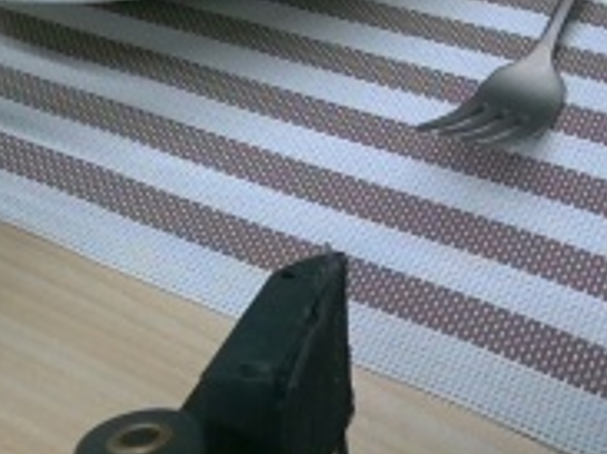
sensor-to-fork at (522, 84) distance:
19.7 cm
Euclidean distance the spot at pixel (276, 164) to the fork at (522, 84):
7.2 cm
dist the spot at pixel (67, 94) to the spot at pixel (207, 34):
4.6 cm
the spot at pixel (419, 223) distance from lens:
18.2 cm
